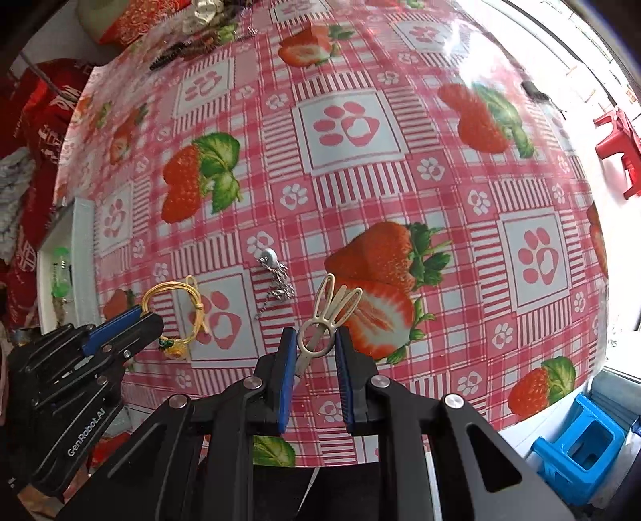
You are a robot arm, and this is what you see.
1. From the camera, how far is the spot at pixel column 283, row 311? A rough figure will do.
16 cm
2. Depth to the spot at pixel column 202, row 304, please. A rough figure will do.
17 cm
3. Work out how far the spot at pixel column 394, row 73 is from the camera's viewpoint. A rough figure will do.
15 cm
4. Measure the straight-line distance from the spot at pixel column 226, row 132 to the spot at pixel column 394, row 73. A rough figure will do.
15 cm
